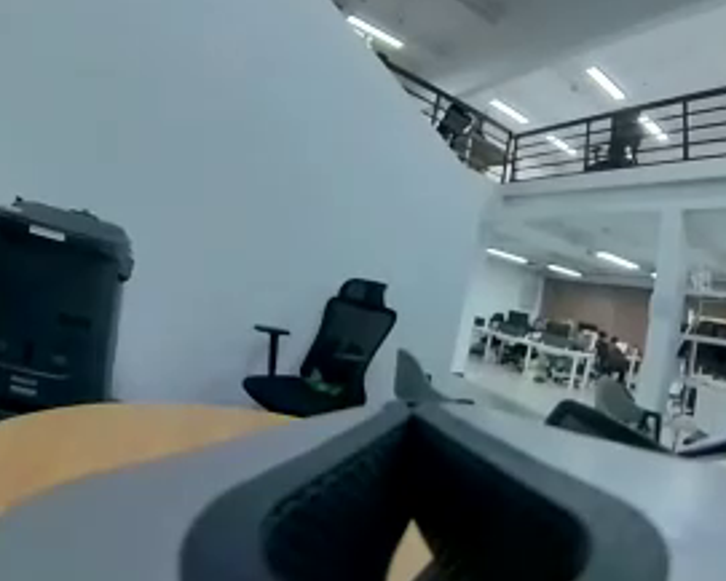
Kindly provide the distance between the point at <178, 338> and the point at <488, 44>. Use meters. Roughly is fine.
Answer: about 6.93 meters
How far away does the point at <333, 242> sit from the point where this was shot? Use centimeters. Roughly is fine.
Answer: about 266 centimeters
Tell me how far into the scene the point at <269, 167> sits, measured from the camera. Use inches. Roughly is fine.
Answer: about 93 inches
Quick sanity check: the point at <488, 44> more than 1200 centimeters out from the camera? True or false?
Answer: false
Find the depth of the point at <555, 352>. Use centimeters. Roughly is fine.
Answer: about 778 centimeters
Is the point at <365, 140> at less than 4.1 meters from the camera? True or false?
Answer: true
